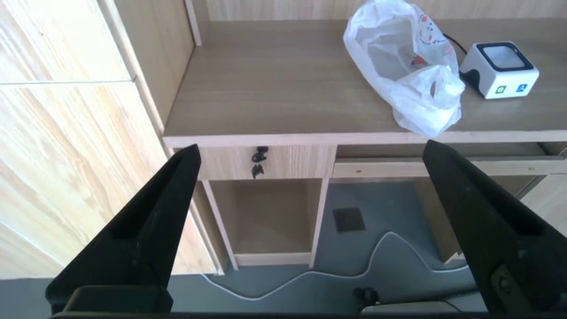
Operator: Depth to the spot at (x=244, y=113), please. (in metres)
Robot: roughly 0.515 metres
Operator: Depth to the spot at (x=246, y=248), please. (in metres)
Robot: roughly 0.901 metres
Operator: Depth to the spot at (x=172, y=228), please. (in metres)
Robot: roughly 0.102 metres
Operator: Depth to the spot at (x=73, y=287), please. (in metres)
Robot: roughly 0.070 metres
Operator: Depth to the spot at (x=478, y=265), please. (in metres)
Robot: roughly 0.095 metres
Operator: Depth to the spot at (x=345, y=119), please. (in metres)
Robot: roughly 0.512 metres
